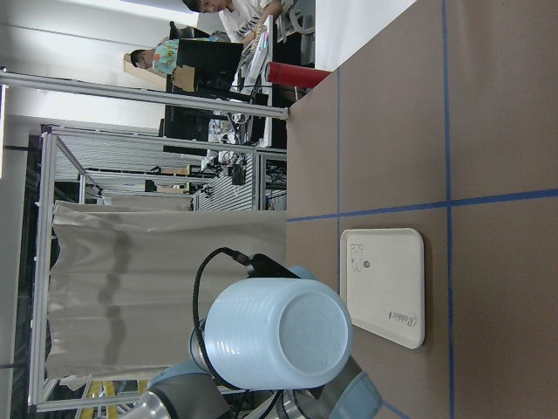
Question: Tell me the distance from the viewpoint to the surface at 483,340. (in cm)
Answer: 59.6 cm

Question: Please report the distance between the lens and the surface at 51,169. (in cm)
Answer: 177.7 cm

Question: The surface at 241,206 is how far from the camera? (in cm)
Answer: 220.8 cm

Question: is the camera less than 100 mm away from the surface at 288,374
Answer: no

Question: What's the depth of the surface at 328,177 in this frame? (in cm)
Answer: 111.9 cm

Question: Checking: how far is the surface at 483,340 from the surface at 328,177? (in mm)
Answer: 616 mm

